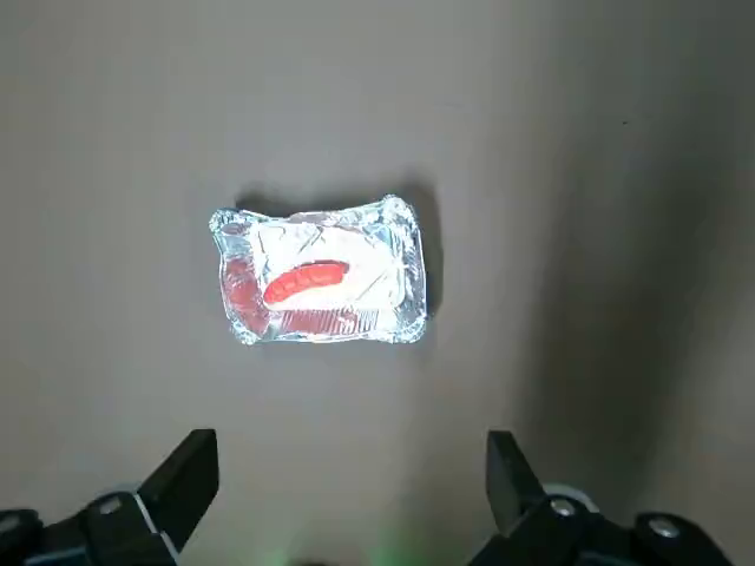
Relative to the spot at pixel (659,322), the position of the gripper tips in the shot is lower.
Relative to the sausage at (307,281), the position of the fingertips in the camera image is lower.
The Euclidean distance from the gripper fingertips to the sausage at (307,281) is 37.9cm.
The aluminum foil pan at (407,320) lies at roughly 50.1cm from the camera.
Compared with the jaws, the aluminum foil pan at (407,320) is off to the right.
